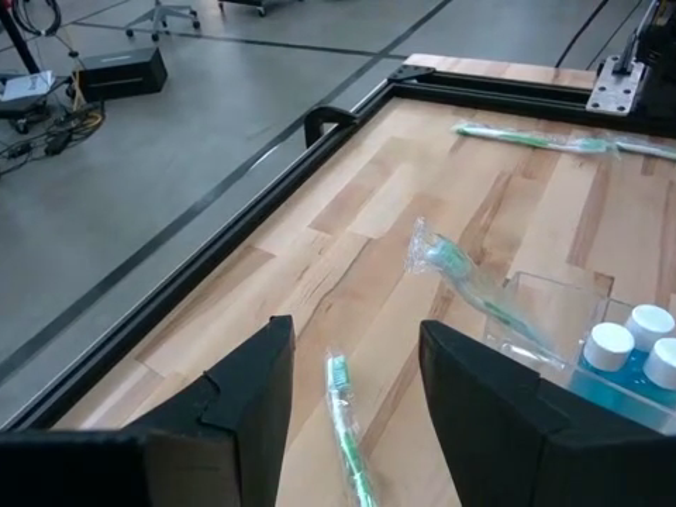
For alignment with the white round cap near (651, 323), the direction of travel is right.
Along the tool axis, the white round cap near (651, 323) sits beyond the tool tip by 144 mm.
